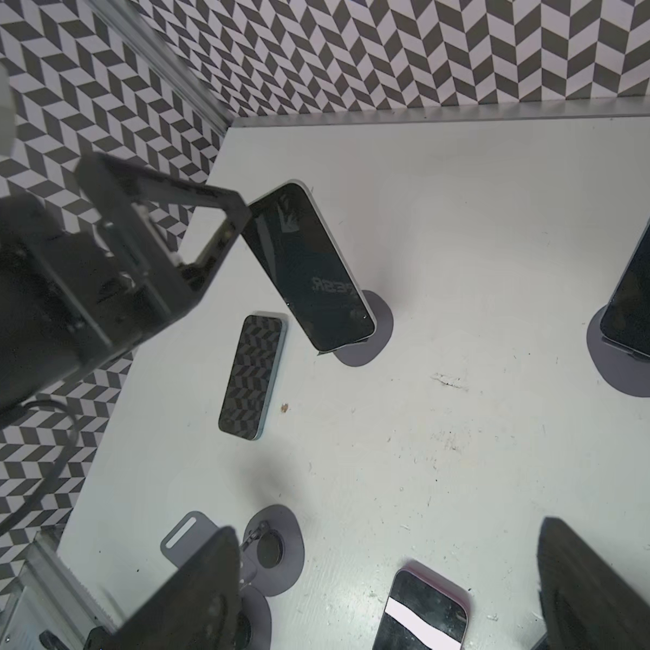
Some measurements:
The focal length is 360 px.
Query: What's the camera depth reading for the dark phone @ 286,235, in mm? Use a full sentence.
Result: Measured from the camera, the dark phone @ 286,235 is 303 mm away.
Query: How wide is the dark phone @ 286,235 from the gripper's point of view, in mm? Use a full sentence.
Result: The real-world width of the dark phone @ 286,235 is close to 68 mm.
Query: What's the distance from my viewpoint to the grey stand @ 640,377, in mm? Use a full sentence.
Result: The estimated depth of the grey stand @ 640,377 from the camera is 299 mm.
